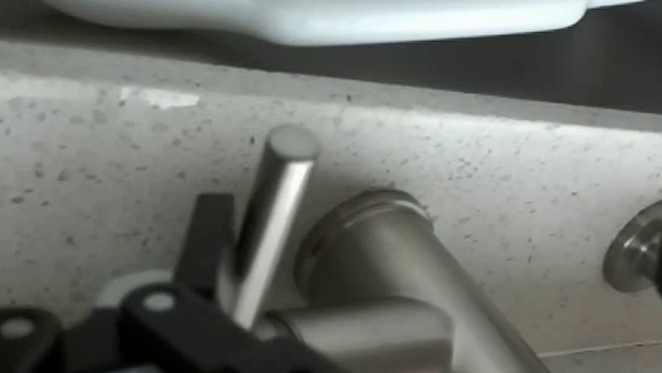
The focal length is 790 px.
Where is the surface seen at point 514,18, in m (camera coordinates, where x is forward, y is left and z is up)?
(0.284, -0.066, 0.061)

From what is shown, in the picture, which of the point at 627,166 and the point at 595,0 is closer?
the point at 595,0

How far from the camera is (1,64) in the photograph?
0.19 meters

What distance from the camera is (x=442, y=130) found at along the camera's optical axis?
0.876 feet

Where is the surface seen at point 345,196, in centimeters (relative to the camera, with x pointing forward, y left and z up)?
(26.5, -0.5, -0.3)

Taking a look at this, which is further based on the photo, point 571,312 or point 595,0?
point 571,312

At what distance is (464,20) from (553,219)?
0.10 metres

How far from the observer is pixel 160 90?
0.21 meters

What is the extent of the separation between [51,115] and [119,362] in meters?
0.10

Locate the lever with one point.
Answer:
[275, 218]

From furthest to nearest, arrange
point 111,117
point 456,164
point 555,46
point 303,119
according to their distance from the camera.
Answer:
point 555,46 → point 456,164 → point 303,119 → point 111,117

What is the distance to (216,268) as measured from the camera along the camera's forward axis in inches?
5.02

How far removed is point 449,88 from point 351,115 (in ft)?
0.17

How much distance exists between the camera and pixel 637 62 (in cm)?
39.5

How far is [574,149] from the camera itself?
30.5cm

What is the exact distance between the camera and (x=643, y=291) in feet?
1.25

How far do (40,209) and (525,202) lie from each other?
18.3 centimetres

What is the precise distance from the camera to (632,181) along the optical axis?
1.100ft
